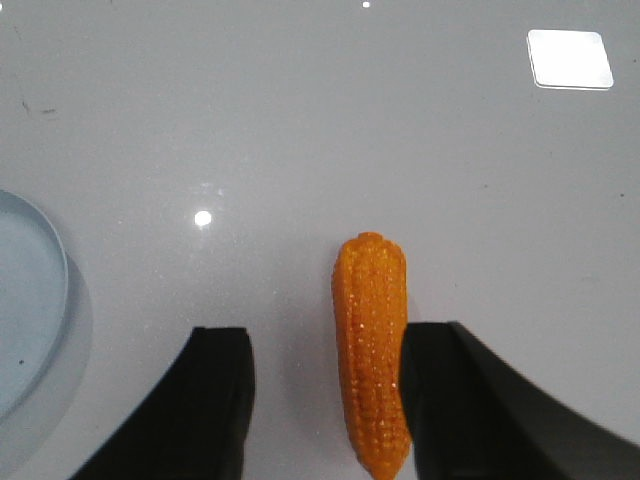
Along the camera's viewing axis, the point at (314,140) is 15.3 inches out.
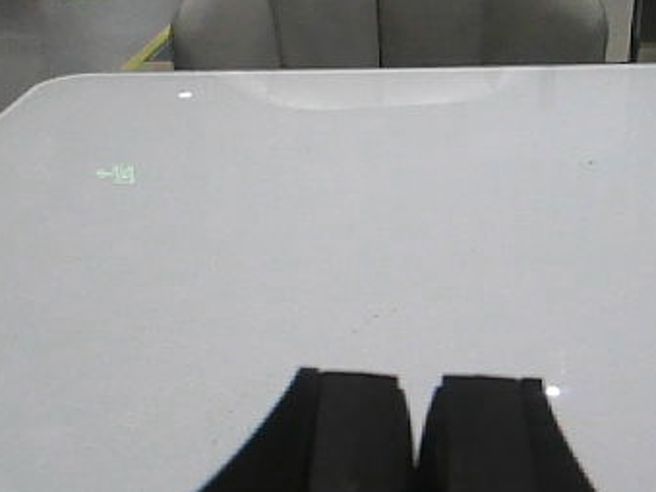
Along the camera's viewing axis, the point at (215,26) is 42.3 inches out.
